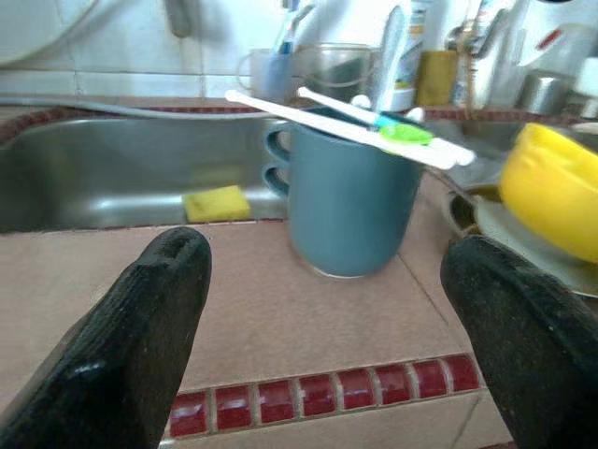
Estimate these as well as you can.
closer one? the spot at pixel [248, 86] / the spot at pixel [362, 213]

spot at pixel [362, 213]

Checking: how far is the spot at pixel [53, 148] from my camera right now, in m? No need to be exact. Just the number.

0.50

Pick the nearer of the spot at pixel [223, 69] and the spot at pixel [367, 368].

spot at pixel [367, 368]

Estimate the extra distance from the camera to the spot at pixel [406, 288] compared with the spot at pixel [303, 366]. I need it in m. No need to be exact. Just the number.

0.06

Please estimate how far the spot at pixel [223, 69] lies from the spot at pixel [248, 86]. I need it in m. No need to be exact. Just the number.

0.05

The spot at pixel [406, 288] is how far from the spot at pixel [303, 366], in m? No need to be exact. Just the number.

0.09

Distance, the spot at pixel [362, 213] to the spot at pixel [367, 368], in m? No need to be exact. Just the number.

0.08

